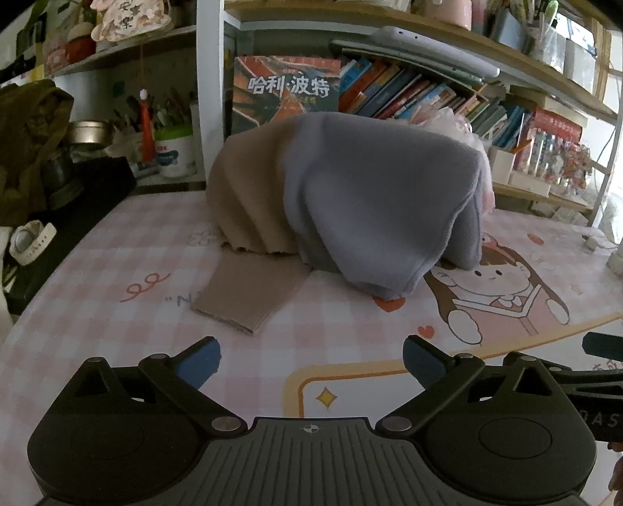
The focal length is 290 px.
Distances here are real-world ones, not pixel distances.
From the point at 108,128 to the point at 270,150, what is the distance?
445 mm

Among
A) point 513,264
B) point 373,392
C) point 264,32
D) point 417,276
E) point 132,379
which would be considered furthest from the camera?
point 264,32

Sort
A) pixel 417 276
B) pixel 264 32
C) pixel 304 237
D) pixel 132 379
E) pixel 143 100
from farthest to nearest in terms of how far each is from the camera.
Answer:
pixel 264 32, pixel 143 100, pixel 304 237, pixel 417 276, pixel 132 379

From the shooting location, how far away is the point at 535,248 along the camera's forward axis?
0.376 meters

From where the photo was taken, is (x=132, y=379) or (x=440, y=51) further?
(x=440, y=51)

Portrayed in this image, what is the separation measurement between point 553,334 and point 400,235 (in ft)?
0.697

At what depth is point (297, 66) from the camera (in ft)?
1.157

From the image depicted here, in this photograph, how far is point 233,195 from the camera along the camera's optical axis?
0.314m

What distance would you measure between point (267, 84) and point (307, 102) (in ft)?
0.225

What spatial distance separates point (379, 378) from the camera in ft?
0.671

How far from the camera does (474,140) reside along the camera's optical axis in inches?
14.27

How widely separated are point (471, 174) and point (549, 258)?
11.72 inches

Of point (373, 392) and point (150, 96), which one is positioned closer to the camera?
point (373, 392)

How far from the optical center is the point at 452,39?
1.136 ft

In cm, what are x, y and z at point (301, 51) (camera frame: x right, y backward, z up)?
(-2.5, -52.5, 49.2)

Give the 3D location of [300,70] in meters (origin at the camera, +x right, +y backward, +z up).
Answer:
(-0.018, -0.355, 0.291)

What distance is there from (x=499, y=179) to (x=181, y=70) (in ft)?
2.542

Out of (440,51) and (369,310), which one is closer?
(369,310)

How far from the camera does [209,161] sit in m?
0.436

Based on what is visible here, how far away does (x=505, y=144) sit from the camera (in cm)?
48.9

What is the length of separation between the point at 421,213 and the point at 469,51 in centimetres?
46.5

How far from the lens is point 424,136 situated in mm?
233

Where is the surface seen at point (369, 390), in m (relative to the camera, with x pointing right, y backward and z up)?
(0.041, -0.196, -0.089)
